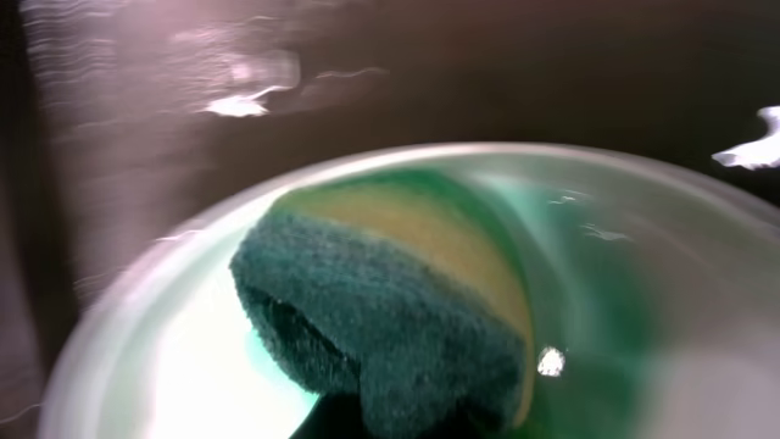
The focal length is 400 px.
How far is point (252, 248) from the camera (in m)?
0.08
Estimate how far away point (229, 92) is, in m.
0.08
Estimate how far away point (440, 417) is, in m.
0.06
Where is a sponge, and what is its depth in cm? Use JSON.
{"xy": [374, 266], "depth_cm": 7.0}
